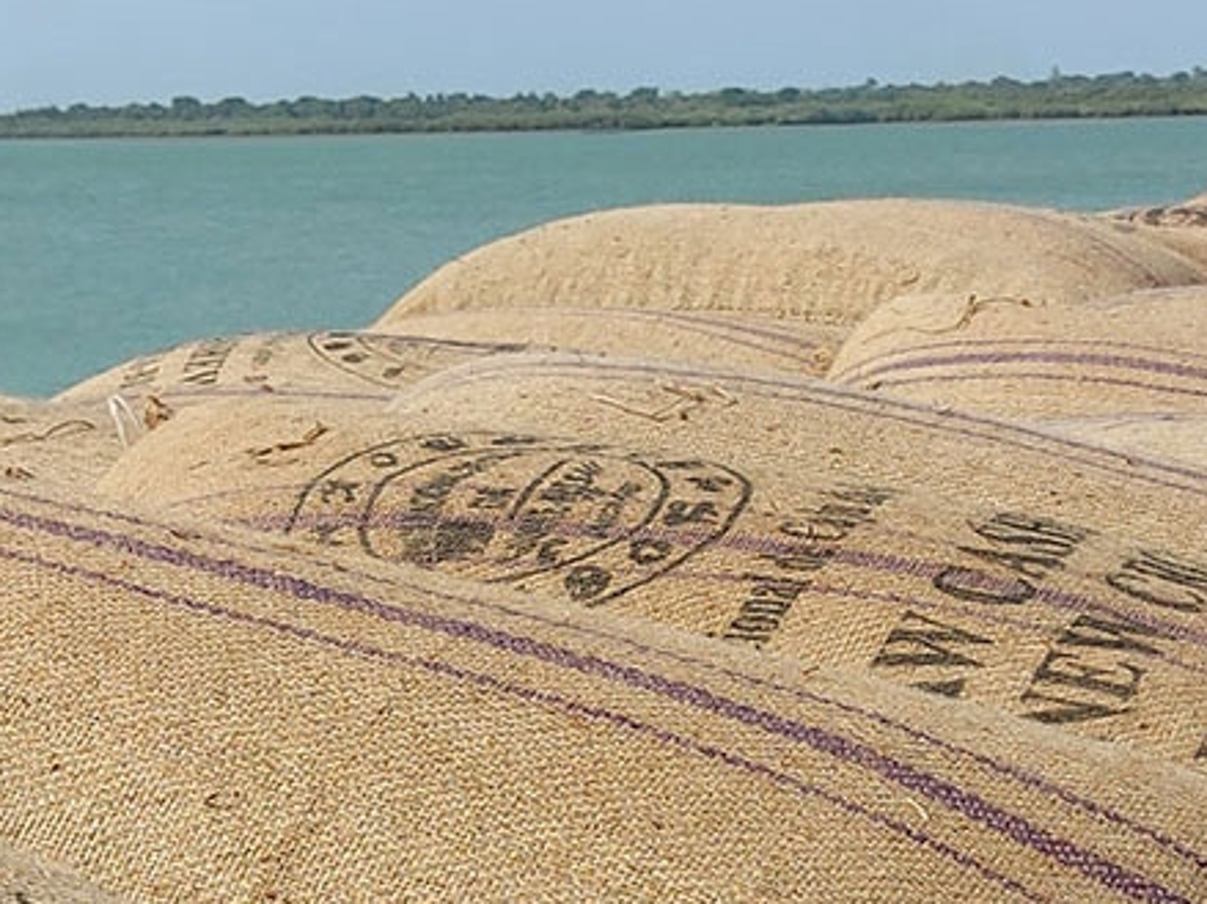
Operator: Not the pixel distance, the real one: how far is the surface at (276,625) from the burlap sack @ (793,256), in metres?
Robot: 2.05
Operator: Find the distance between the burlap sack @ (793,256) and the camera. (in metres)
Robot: 3.82
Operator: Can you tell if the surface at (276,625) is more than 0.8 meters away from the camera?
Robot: yes
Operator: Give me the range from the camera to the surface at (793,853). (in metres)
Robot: 1.74
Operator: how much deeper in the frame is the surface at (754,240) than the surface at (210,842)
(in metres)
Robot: 2.09
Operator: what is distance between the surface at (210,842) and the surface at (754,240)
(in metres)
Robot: 2.19
